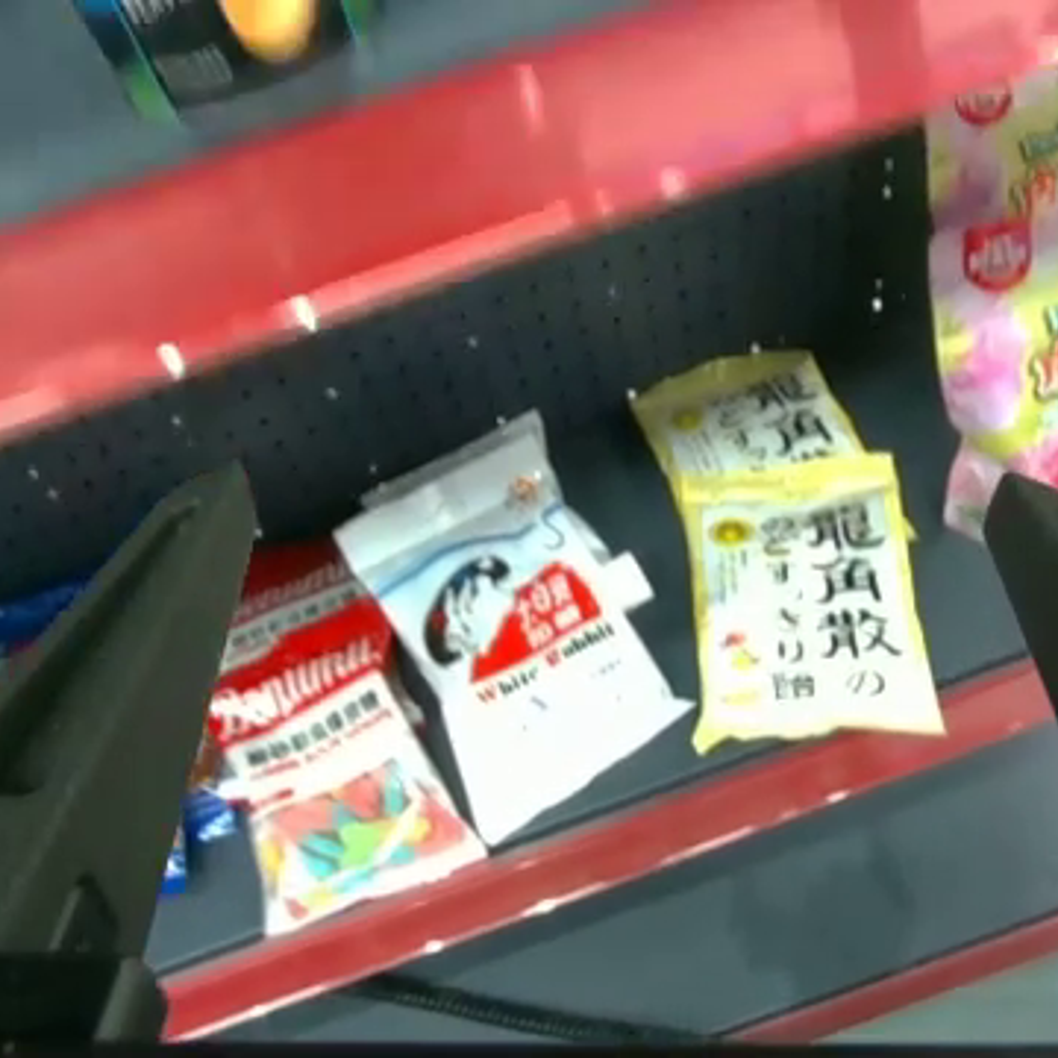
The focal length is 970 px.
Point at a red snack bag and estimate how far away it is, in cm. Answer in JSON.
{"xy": [357, 827], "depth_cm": 53.4}
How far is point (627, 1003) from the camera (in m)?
0.83
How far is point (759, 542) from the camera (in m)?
0.58
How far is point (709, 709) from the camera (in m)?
0.53
